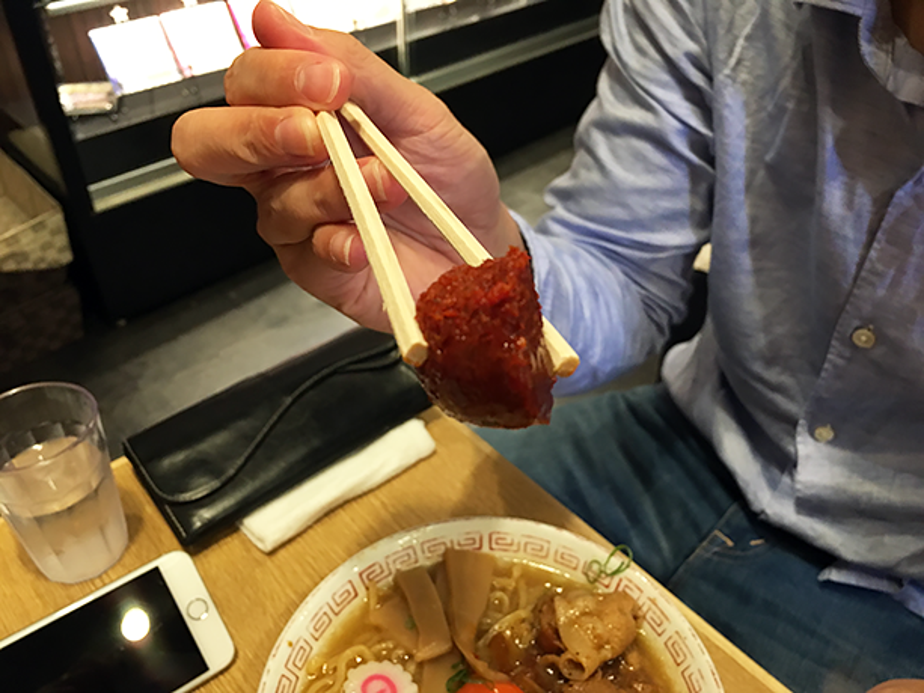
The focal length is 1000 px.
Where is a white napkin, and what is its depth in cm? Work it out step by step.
Position in the image: (338, 485)
Endpoints: (247, 537), (428, 433)
Size in pixels = sqrt((428 - 247)^2 + (537 - 433)^2) = 209 px
Real size ≈ 12.5 cm
Depth = focal length * real size / size in pixels = 1000 * 12.5 / 209 = 59.8 cm
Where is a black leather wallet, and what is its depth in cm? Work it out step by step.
Position in the image: (272, 433)
Endpoints: (151, 493), (404, 366)
Size in pixels = sqrt((404 - 151)^2 + (493 - 366)^2) = 283 px
Real size ≈ 17.5 cm
Depth = focal length * real size / size in pixels = 1000 * 17.5 / 283 = 61.8 cm
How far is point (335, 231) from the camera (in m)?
0.515
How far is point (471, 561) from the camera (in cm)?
55.2
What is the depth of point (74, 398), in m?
0.581
